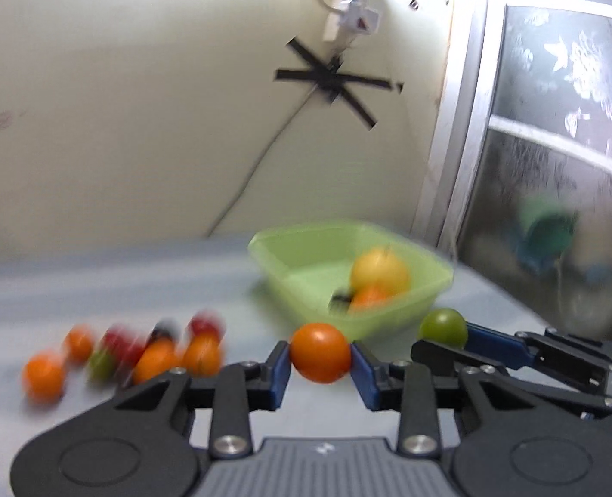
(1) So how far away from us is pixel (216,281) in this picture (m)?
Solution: approx. 0.355 m
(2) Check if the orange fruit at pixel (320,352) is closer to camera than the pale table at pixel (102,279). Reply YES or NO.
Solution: YES
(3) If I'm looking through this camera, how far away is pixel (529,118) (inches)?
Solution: approx. 16.8 in
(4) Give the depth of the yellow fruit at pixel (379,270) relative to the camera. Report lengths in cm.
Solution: approx. 29.8 cm
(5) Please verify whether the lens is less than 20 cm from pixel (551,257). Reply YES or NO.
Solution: NO
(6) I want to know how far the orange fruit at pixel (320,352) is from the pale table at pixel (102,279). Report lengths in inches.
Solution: approx. 12.6 in
